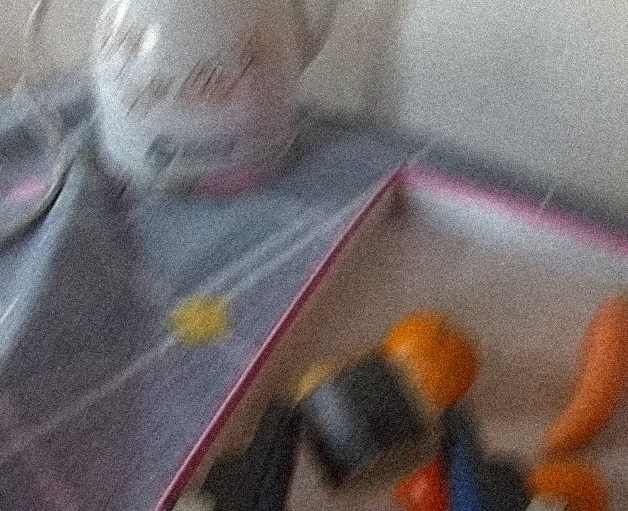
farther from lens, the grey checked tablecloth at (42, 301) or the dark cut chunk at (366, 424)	the grey checked tablecloth
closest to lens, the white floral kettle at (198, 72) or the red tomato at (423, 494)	the red tomato
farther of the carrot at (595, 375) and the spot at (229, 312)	the spot at (229, 312)
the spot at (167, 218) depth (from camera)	30.5 centimetres
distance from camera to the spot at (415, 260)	28.3 centimetres
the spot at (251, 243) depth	28.8 centimetres
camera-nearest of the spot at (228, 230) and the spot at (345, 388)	the spot at (345, 388)
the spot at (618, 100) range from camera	31.8 centimetres
